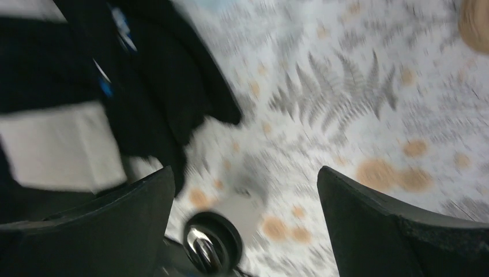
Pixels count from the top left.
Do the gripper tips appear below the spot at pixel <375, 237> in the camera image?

no

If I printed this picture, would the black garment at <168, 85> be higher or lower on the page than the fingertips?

higher

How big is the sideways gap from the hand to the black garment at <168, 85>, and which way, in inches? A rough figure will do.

left: 5 in

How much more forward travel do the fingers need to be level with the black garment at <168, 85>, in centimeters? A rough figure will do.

about 22 cm

